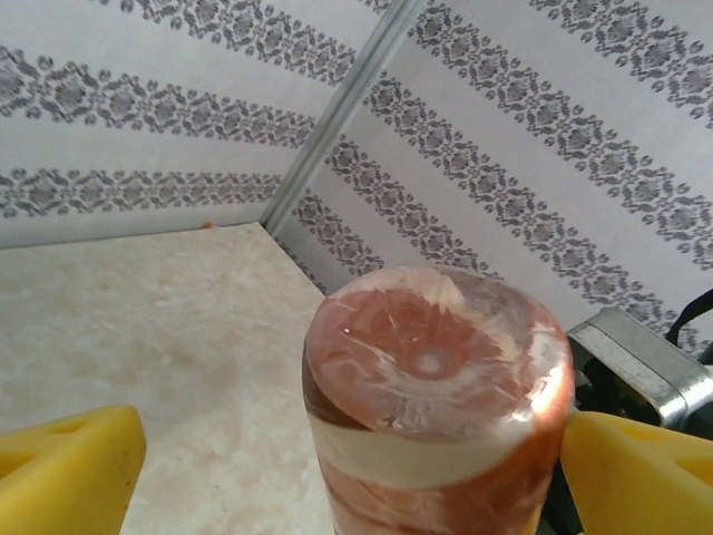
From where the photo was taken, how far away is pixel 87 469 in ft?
0.25

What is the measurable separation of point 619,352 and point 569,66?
625mm

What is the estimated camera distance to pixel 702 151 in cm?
57.2

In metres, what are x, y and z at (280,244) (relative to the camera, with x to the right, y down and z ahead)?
(-0.150, -0.058, 0.956)

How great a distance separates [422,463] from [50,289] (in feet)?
1.87

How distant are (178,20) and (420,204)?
1.522ft

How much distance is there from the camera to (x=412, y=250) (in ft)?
2.64

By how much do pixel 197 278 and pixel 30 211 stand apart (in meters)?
0.23

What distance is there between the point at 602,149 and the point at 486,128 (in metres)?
0.17

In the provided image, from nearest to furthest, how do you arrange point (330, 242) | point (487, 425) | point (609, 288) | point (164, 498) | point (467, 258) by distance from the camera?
1. point (487, 425)
2. point (164, 498)
3. point (609, 288)
4. point (467, 258)
5. point (330, 242)

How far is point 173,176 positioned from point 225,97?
14.3 centimetres

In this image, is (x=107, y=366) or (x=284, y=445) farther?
(x=284, y=445)

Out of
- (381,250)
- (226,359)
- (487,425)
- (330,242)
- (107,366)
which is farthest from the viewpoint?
(330,242)

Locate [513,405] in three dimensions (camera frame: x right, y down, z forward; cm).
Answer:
(2.9, 2.3, 7.6)

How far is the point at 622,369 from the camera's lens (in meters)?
0.14

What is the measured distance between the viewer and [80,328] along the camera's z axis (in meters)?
0.50

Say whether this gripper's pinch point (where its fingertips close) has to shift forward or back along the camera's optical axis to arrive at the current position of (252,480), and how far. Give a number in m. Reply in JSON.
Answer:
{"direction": "forward", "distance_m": 0.389}

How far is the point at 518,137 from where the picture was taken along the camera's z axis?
2.234 ft

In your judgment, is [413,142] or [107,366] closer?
[107,366]

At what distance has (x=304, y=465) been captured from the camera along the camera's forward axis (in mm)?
537

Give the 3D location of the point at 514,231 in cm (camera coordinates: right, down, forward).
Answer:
(26.8, -6.5, 71.1)

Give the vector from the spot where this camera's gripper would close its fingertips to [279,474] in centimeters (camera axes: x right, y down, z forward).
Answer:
(-8.2, 20.2, 41.4)

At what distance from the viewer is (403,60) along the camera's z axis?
0.75 meters

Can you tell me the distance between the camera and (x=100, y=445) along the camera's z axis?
7.9cm

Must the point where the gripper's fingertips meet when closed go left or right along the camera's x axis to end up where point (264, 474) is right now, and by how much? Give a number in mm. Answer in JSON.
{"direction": "left", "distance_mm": 97}

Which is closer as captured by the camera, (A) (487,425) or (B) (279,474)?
(A) (487,425)

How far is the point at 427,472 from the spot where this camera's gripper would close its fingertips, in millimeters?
22
